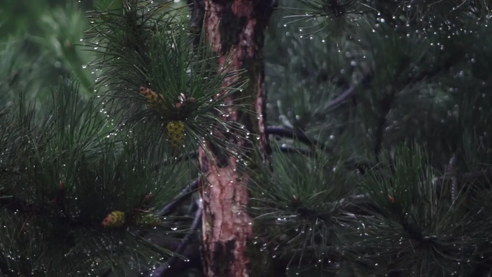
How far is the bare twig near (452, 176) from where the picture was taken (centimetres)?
192 cm

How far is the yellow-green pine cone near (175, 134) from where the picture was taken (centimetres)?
159 cm

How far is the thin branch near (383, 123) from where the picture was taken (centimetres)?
246 cm

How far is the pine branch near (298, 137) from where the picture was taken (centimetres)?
226 cm

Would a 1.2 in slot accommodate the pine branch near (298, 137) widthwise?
Yep

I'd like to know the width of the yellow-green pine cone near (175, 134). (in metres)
0.03 m

